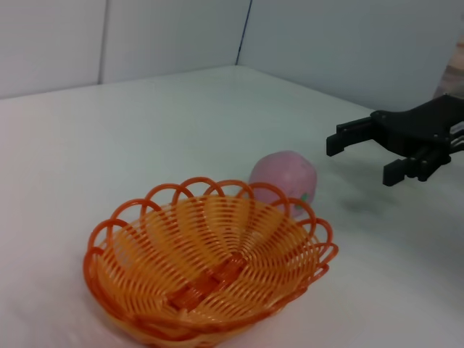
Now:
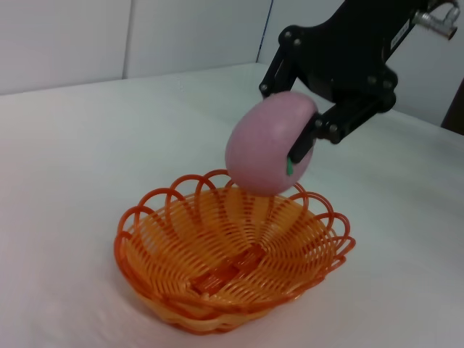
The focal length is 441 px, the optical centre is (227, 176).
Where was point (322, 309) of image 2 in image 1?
[307, 319]
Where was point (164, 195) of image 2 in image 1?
[139, 206]
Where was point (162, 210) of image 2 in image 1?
[136, 222]
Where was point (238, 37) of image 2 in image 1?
[217, 39]
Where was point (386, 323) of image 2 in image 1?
[372, 332]
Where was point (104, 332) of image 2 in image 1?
out of view
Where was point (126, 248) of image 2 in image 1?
[97, 265]
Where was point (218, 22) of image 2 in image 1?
[195, 25]
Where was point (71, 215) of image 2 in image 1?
[40, 230]
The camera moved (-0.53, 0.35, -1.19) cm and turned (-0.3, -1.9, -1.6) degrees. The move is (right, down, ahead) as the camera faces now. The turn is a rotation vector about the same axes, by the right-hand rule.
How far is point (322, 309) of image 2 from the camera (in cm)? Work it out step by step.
Match in image 1: (307, 319)
Lens distortion: small
With the camera's turn undone = (307, 319) rotated by (0.3, 1.9, 1.6) degrees = (318, 320)
Shift in y = 320 − 309 = 11 px
Pixels from centre = 320 − 176 = 144 px
Depth = (focal length × move down − pixels from centre × move ahead) / shift = (441 × 0.35 − 144 × (-1.19)) / 11 = (154.35 − (-171.36)) / 11 = 325.71 / 11 = 29.6 cm
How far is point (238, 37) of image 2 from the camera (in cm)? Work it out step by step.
Match in image 1: (217, 39)
Lens distortion: small
With the camera's turn undone = (217, 39) rotated by (0.3, 1.9, 1.6) degrees = (235, 36)
Shift in x = 235 − 238 = -3 px, too small to triangulate
Depth ≈ 79.6 cm
